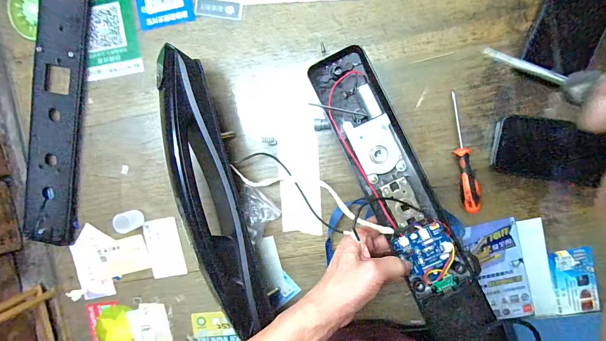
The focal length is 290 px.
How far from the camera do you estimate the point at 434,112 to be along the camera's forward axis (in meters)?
0.40

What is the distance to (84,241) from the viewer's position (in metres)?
0.46

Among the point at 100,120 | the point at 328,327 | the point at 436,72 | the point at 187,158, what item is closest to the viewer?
the point at 328,327

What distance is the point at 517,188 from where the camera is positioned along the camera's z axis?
0.39m

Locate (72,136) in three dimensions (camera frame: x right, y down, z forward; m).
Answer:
(-0.362, -0.054, 0.462)

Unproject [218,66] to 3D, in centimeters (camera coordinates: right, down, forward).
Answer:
(-11.9, -14.8, 41.6)

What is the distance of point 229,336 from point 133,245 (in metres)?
0.20

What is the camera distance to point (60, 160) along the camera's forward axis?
46.5 centimetres

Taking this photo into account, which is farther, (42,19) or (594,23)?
(42,19)

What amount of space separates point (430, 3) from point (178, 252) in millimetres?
503

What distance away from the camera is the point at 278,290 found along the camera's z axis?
0.42 metres

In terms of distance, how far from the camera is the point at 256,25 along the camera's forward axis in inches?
16.24

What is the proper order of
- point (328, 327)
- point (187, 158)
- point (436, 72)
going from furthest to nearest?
point (436, 72) > point (187, 158) > point (328, 327)

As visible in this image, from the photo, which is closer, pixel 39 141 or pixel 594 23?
pixel 594 23

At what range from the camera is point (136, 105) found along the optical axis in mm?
439

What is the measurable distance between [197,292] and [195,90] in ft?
1.03

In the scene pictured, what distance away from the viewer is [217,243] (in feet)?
1.21

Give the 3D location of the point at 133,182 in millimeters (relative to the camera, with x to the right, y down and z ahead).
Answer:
(-260, 19, 451)

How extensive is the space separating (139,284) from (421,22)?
0.56 meters

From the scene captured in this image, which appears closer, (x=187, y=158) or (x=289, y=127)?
(x=187, y=158)

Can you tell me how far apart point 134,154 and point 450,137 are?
0.46 meters

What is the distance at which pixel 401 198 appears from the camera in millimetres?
341

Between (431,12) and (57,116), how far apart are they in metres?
0.57
